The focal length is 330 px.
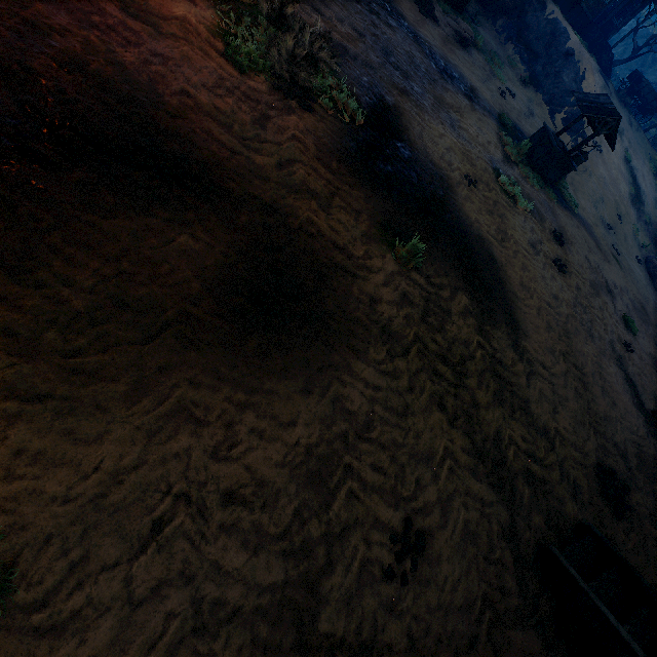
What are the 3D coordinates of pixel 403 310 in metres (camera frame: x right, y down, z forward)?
(0.99, -0.24, 4.32)

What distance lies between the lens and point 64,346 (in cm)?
222

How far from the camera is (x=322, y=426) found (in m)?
3.02

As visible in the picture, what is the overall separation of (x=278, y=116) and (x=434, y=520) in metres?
5.25

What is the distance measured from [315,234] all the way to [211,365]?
2059 millimetres

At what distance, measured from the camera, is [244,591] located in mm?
2223

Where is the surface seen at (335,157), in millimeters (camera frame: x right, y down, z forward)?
(98, -2510, 4824)

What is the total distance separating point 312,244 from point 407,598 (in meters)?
3.57

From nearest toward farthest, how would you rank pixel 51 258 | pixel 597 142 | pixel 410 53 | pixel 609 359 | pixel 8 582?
1. pixel 8 582
2. pixel 51 258
3. pixel 609 359
4. pixel 410 53
5. pixel 597 142

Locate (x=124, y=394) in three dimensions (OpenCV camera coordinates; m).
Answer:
(-1.43, 0.47, 2.31)

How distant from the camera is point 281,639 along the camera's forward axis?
2.23m

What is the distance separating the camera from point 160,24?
395cm

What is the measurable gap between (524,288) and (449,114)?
16.5 feet

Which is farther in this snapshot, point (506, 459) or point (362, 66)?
point (362, 66)

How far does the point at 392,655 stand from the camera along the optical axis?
2.57m

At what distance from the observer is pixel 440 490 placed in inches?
137

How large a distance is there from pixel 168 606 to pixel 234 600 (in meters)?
0.40

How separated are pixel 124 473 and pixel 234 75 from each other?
4.83 metres

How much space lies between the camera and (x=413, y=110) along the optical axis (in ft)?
23.3

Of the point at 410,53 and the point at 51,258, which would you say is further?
the point at 410,53

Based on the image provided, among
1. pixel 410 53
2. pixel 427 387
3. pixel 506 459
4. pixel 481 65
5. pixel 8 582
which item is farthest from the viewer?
pixel 481 65

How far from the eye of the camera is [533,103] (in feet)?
54.0

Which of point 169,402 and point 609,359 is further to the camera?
point 609,359
